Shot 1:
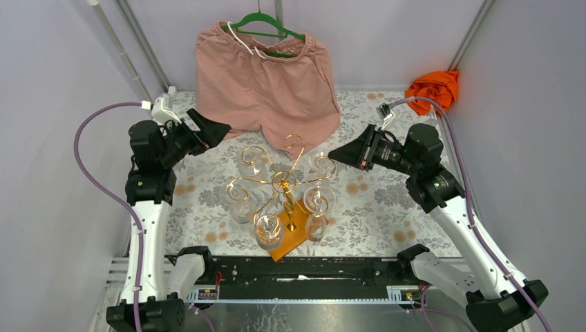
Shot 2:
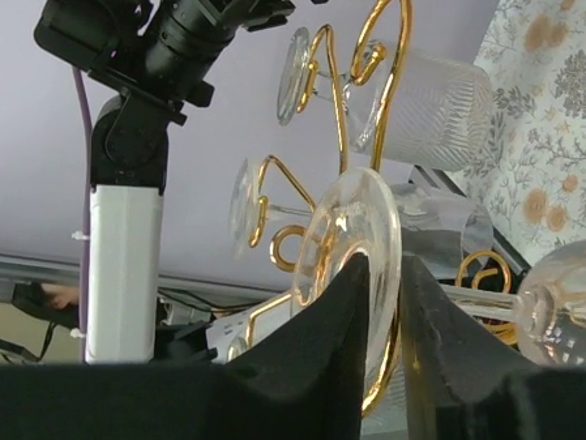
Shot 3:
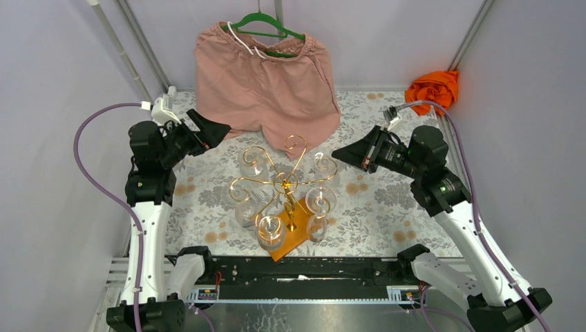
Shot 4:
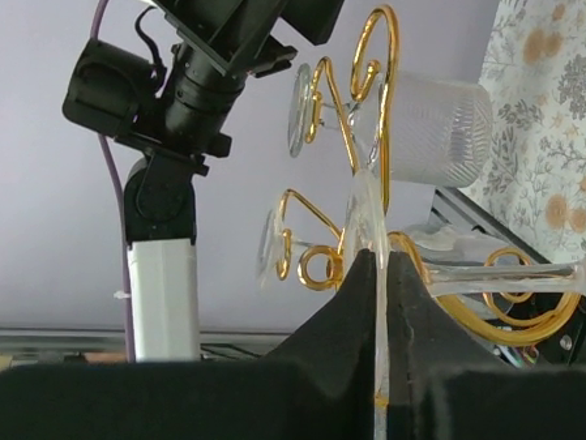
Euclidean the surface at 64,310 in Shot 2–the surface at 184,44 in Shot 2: 573 mm.
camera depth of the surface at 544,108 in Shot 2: 606 mm.
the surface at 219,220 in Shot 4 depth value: 863 mm.
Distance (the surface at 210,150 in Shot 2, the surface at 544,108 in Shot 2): 461 mm.
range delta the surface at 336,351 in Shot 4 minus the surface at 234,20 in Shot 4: -308 mm.
